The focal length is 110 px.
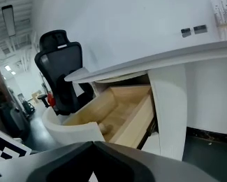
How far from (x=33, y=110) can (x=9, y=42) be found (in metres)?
2.273

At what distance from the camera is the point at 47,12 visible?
1234mm

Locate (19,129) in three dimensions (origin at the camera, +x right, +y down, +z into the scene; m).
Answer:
(-1.510, 0.645, 1.258)

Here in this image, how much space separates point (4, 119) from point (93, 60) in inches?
63.91

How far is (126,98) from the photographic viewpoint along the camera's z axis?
0.436 metres

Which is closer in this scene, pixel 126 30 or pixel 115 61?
pixel 126 30

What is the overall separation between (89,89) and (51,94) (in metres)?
0.396

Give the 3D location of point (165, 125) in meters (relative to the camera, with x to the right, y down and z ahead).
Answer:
(0.175, 0.115, 0.336)

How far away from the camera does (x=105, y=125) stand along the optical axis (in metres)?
0.407

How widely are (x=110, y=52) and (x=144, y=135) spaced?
76.8 centimetres

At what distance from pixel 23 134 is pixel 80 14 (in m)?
1.963

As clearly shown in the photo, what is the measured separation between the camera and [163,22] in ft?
1.727

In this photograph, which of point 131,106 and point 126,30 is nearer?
point 131,106

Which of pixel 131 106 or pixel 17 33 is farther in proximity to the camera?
pixel 17 33

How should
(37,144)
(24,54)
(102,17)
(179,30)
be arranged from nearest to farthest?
1. (179,30)
2. (102,17)
3. (37,144)
4. (24,54)

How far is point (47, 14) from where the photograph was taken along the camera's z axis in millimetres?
1269

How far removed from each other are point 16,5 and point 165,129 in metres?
2.924

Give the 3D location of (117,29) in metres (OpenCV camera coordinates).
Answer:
(0.037, -0.466, 0.741)

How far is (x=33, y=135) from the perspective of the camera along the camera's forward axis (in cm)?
146.3

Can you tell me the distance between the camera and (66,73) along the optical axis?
3.120ft

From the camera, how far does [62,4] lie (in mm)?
956

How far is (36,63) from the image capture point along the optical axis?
0.691 meters

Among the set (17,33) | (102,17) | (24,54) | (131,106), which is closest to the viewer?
(131,106)
